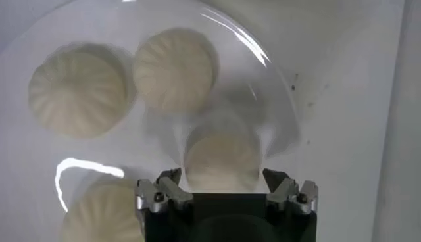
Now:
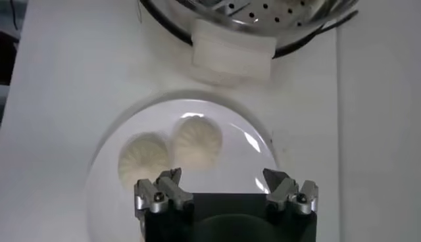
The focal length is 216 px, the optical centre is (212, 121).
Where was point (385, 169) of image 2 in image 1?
out of view
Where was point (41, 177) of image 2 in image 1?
out of view
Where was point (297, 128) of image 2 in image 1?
[333, 75]
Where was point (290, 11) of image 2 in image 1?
out of view
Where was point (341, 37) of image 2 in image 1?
out of view
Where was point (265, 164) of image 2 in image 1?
[279, 121]
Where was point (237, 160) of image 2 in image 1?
[238, 110]
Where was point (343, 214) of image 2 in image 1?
[378, 205]
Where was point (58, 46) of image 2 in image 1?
out of view
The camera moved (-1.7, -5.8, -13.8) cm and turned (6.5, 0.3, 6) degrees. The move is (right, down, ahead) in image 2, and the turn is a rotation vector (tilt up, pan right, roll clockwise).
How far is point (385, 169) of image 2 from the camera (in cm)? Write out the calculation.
In image 1: out of view, so can't triangulate
Estimated depth ≈ 45.2 cm
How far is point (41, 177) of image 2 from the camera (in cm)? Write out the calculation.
In image 1: out of view, so can't triangulate
Estimated depth ≈ 33.1 cm
